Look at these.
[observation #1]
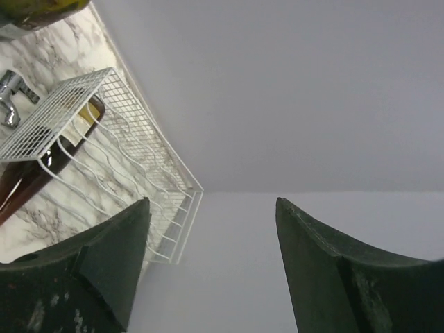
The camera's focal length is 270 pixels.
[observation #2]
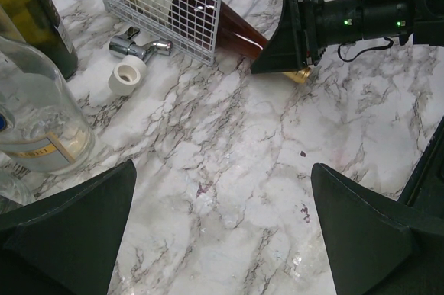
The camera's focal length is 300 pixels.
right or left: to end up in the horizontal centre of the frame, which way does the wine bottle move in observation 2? Right.
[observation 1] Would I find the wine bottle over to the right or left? Left.
